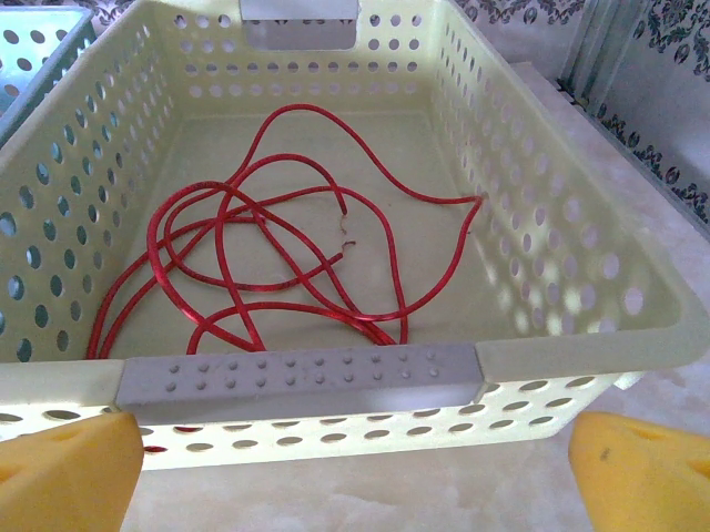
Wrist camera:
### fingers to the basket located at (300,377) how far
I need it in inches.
0.8 inches

